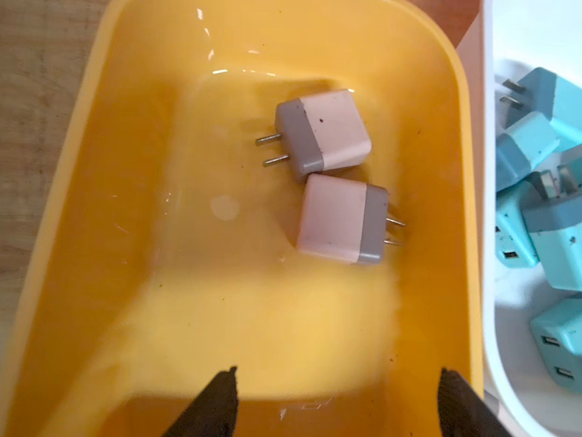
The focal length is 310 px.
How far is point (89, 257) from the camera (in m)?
0.123
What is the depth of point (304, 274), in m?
0.181
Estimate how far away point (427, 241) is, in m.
0.164
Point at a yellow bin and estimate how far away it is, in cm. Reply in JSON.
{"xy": [172, 288], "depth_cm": 16.7}
